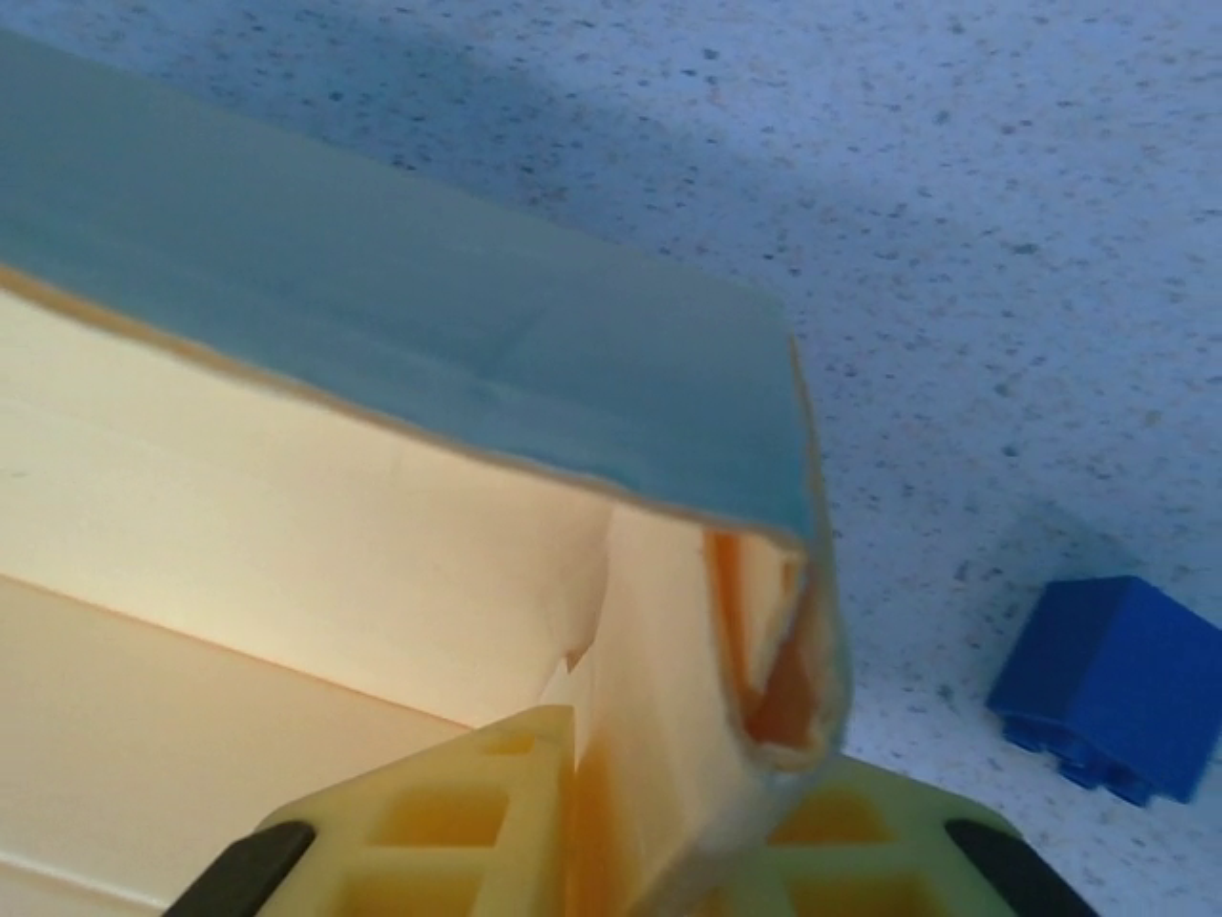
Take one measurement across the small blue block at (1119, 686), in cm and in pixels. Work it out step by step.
True size ≈ 5.0 cm
Edges: (1073, 780), (1165, 596)
Size in pixels = √((1165 − 1073)² + (780 − 596)²) = 206 px
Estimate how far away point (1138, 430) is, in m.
0.21
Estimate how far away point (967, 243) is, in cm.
21.5
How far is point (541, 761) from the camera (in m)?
0.07
